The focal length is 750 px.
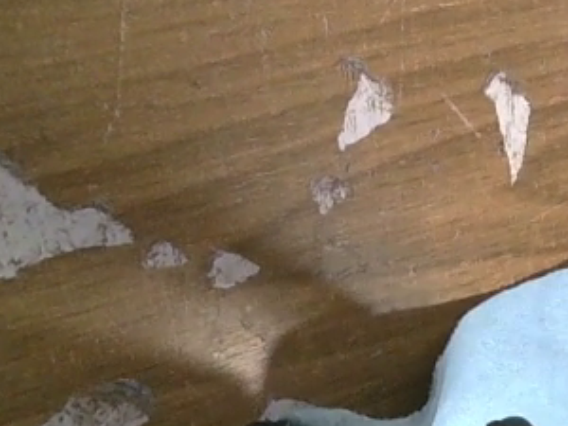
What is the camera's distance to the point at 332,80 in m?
0.09

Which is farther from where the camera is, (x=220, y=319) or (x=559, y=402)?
(x=559, y=402)

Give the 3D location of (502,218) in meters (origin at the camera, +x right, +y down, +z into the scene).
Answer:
(0.032, 0.001, 0.105)

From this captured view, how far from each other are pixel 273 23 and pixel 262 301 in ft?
0.11

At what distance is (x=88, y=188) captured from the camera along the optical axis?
0.268 feet

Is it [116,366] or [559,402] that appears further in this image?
[559,402]

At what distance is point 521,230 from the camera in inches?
4.23

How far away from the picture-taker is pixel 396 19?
0.299 ft

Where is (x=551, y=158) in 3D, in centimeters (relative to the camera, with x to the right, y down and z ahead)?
(4.0, -0.8, 10.7)

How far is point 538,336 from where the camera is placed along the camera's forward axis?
0.368ft

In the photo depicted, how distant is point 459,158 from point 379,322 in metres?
0.03

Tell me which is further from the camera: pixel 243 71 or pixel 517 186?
pixel 517 186

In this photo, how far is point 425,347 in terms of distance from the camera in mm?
105

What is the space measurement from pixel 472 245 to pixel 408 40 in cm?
3.1

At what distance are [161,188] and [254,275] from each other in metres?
0.02

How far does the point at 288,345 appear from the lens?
0.10m

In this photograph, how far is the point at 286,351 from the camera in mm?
96

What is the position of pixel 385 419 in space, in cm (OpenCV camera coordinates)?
(1.4, 2.9, 10.5)

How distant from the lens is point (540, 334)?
112mm

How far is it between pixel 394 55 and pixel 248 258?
0.03 m

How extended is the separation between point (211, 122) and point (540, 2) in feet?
0.16
